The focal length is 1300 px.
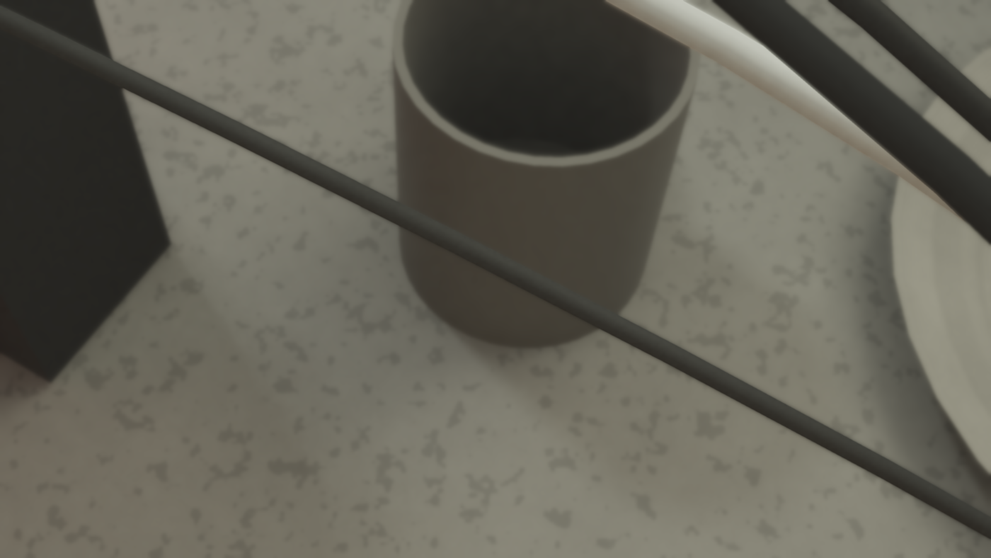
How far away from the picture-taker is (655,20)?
18.4 cm

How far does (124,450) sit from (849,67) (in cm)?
34.4

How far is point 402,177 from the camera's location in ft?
1.34

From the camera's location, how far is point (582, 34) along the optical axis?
1.411ft

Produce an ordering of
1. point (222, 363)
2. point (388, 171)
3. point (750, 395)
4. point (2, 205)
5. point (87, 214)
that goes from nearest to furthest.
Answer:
point (750, 395), point (2, 205), point (87, 214), point (222, 363), point (388, 171)

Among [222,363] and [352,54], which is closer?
[222,363]

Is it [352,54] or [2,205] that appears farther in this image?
[352,54]

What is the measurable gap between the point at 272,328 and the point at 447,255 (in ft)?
0.24

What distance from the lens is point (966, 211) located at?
0.12 metres

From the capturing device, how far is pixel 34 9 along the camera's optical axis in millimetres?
330

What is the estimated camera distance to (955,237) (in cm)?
45.7

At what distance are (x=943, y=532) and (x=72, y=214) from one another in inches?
11.43

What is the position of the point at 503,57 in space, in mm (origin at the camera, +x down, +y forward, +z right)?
(-76, 443, 3)

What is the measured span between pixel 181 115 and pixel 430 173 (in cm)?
19.8

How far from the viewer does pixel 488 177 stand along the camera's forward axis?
1.190ft

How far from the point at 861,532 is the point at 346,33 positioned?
0.880 ft

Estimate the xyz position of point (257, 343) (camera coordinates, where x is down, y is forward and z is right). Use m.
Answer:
(0.022, 0.440, -0.081)

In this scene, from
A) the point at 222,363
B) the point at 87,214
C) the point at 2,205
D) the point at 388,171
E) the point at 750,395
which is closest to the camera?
the point at 750,395

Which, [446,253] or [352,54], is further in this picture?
[352,54]

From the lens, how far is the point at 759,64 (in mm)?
180

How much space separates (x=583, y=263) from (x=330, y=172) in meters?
0.22

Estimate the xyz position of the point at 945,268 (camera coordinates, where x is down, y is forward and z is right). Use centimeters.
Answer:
(-0.4, 44.8, 15.5)

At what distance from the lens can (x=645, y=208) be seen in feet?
1.30
